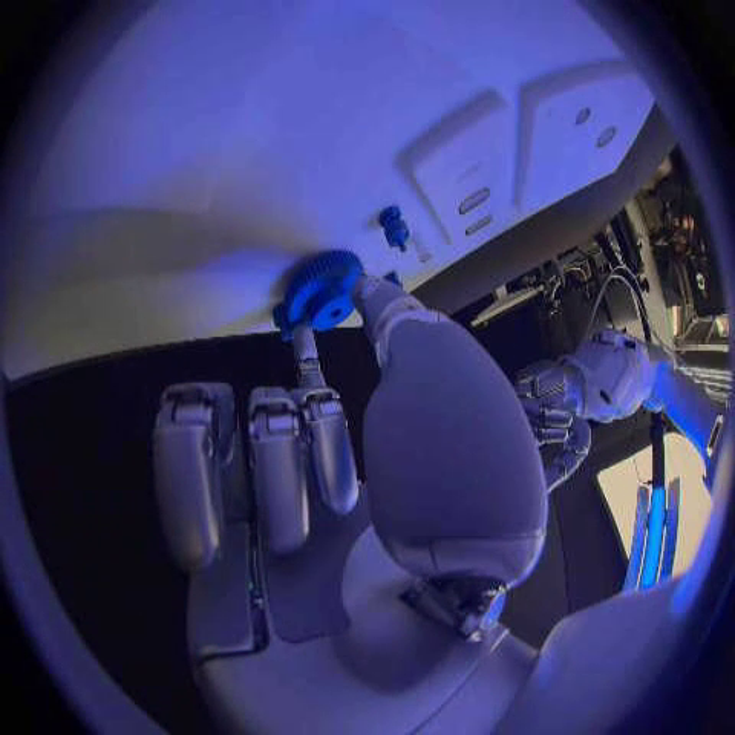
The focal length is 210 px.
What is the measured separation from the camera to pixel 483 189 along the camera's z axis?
9.6 centimetres

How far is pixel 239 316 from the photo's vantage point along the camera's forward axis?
0.444ft

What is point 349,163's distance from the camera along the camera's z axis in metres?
0.068

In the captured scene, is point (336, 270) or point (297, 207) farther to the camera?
point (336, 270)

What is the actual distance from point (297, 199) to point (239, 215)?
25mm

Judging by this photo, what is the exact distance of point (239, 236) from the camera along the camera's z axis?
0.254ft

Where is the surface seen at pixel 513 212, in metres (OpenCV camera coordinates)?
(0.135, -0.109, 0.134)

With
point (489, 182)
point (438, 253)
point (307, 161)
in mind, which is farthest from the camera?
point (438, 253)

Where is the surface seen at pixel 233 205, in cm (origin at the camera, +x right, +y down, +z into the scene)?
(-5.0, -5.0, 6.2)

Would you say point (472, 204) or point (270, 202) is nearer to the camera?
point (270, 202)

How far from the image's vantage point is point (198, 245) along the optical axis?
0.068m

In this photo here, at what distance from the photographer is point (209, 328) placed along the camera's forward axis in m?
0.127

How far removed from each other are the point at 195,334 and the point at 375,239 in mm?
141

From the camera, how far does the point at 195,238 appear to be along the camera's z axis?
63 mm

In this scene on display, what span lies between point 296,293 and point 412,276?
13.6 cm

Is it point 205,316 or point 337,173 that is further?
point 205,316

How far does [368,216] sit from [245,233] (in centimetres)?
6.5

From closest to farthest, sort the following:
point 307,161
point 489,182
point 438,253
point 307,161
point 489,182
point 438,253

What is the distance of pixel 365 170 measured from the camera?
7.5 centimetres

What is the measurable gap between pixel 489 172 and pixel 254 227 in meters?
0.126

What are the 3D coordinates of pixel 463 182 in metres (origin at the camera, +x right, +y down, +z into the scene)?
(0.056, -0.080, 0.088)

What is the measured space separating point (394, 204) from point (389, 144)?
37 mm

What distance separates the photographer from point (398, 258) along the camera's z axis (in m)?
0.163
